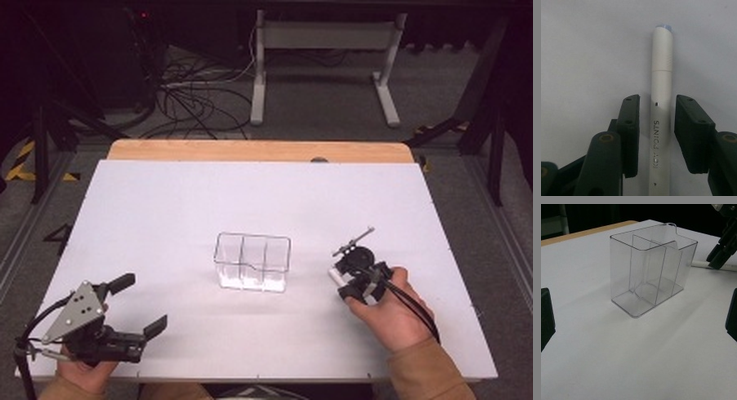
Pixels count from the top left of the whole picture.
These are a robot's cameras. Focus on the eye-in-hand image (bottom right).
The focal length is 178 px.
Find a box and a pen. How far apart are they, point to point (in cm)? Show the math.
Box: at (650, 270), depth ≈ 21.9 cm
Pen: at (734, 268), depth ≈ 38.3 cm
Offset in the image plane ≈ 20.9 cm
Depth offset = 38.3 - 21.9 = 16.4 cm
Straight-line distance = sqrt(offset in the image plane^2 + depth offset^2) = sqrt(20.9^2 + 16.4^2) = 26.6 cm
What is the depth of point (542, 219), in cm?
165.5
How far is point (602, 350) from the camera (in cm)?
21.2
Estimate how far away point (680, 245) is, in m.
0.289
